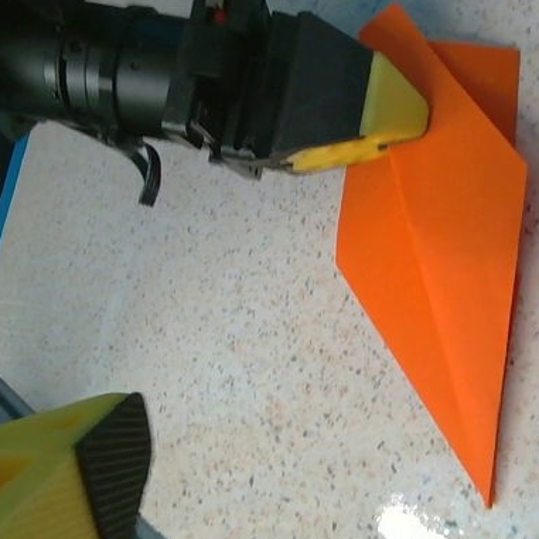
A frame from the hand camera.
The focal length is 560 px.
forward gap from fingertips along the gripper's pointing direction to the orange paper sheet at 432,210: 0.154 metres
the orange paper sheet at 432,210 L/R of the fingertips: right
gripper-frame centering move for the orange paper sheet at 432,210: right by 0.039 metres, down by 0.035 metres
